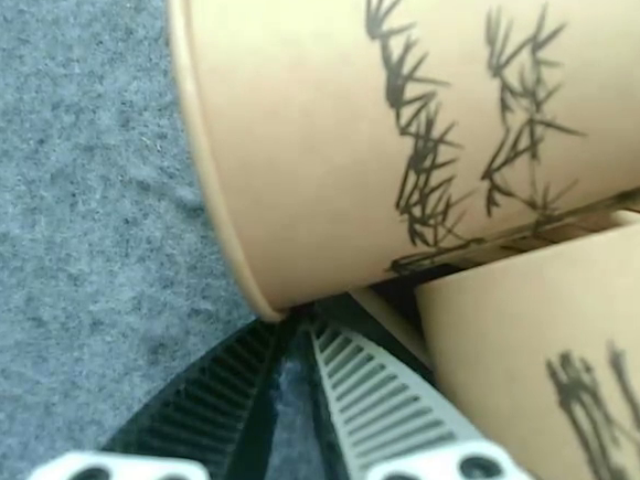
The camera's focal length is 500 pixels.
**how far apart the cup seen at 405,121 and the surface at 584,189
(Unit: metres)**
Approximately 0.035 metres

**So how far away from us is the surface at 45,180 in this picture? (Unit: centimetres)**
Approximately 14.7 centimetres

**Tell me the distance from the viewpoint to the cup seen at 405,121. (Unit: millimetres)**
Approximately 73 millimetres

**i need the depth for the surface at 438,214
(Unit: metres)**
Approximately 0.084 metres

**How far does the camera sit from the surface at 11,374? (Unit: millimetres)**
Approximately 143 millimetres

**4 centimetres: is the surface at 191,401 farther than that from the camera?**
Yes

